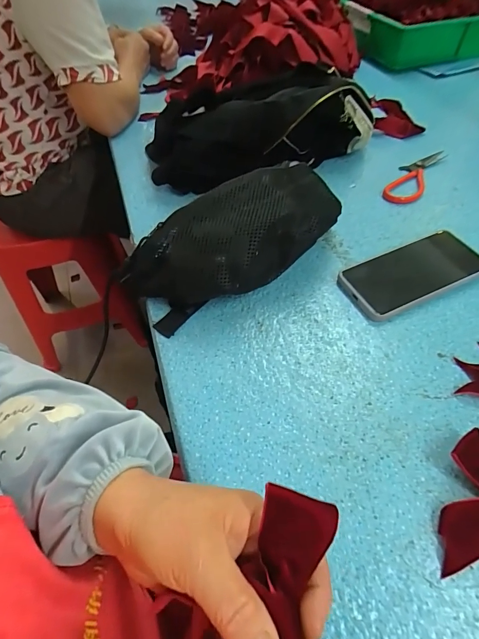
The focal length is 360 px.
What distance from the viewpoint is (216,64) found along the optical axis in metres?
0.714

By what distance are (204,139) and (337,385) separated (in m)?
0.370

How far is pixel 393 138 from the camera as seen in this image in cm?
60.8

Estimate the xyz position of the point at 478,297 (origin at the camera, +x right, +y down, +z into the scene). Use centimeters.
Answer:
(26.4, -2.4, 39.7)

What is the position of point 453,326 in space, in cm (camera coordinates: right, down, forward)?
(22.4, 0.7, 37.7)

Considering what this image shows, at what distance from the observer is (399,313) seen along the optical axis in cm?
38.6

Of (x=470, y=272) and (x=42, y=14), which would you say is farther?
(x=42, y=14)

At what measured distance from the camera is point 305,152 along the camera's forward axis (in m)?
0.550

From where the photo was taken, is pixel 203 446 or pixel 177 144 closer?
pixel 203 446

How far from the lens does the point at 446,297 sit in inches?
15.71

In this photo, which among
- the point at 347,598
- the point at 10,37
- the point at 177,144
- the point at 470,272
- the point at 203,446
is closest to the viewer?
the point at 347,598

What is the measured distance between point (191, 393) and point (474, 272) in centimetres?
33.9

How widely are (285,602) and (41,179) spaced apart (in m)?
0.807

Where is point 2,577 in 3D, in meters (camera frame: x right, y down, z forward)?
(-0.117, 0.128, 0.178)

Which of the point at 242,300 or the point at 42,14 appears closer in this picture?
the point at 242,300

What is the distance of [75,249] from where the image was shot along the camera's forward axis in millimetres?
859

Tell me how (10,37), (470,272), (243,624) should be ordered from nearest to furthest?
(243,624) → (470,272) → (10,37)

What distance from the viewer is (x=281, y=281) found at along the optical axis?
42.6cm

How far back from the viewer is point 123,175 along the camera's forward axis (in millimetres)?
571

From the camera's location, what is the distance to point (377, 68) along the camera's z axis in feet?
2.616

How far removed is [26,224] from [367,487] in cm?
84.6

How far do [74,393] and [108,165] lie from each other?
626 millimetres

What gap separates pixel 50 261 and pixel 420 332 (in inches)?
32.99
